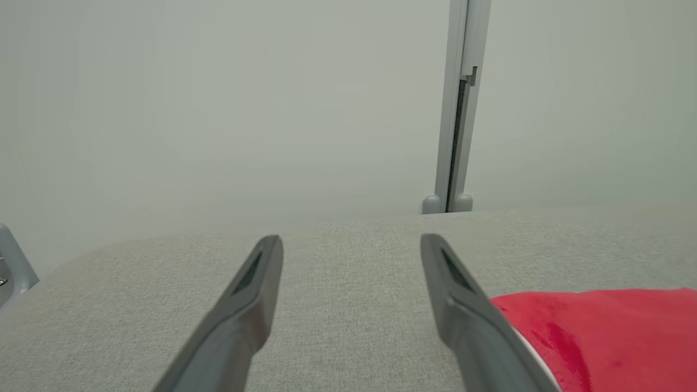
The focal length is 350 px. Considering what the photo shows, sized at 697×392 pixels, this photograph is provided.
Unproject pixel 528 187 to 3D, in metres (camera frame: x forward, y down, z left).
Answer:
(0.764, -0.019, -0.411)

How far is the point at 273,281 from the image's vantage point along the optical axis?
8.9 centimetres

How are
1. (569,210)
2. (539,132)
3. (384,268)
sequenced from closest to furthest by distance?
(384,268)
(569,210)
(539,132)

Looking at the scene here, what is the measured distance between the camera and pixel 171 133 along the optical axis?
0.69 m

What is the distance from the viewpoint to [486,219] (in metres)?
0.42

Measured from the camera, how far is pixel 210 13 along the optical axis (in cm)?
60.9

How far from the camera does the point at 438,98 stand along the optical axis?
68.4 centimetres

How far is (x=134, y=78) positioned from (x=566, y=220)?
73.8 centimetres

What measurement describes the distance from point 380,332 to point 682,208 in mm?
464

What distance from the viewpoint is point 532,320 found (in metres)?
0.21

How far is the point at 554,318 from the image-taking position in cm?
21.1

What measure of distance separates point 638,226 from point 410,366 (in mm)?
352

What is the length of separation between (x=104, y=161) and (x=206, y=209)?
0.21 meters

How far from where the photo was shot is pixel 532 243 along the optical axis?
0.36 meters

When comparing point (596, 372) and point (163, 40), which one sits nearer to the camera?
point (596, 372)

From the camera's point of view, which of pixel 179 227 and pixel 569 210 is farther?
pixel 179 227

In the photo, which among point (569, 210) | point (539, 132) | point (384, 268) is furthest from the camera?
point (539, 132)

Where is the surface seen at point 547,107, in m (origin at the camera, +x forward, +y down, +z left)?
(0.690, -0.180, -0.405)

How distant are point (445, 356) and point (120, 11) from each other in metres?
0.72

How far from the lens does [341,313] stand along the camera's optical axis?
27.7 cm

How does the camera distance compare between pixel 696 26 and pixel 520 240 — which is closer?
pixel 520 240

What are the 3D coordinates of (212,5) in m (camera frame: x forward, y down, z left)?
(0.604, -0.323, 0.229)

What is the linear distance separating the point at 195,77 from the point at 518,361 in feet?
2.33
